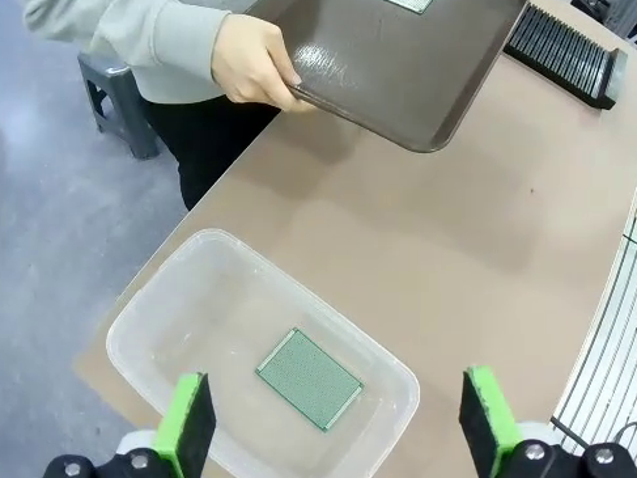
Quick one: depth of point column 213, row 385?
578 millimetres or so.

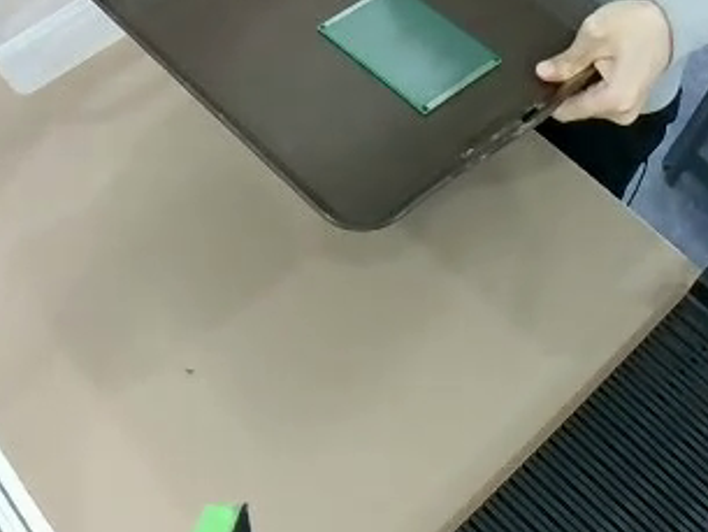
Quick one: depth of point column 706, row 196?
1770 millimetres or so.

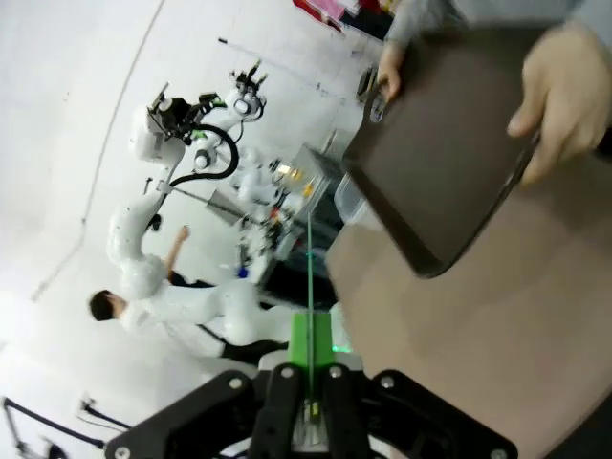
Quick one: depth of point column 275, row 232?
2251 millimetres or so.

